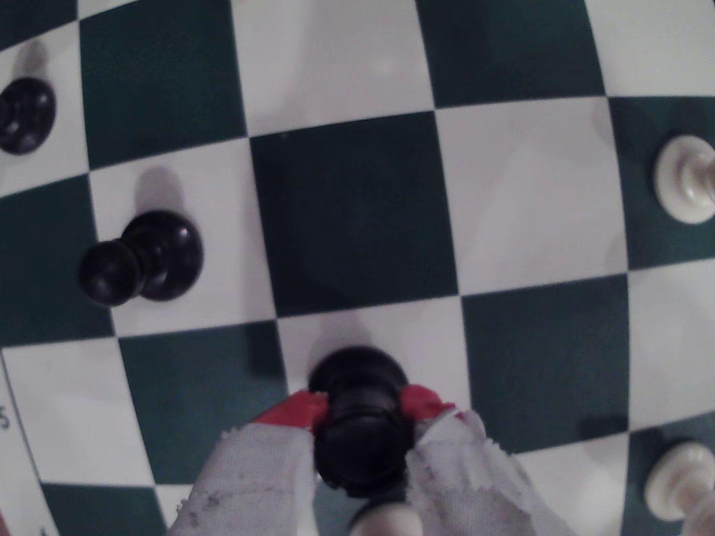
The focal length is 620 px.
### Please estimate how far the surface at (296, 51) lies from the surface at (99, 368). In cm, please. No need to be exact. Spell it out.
eight centimetres

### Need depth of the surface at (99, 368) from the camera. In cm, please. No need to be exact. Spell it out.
thirteen centimetres

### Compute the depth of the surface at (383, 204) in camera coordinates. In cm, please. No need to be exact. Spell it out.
twelve centimetres

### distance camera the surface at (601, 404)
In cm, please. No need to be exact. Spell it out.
twelve centimetres

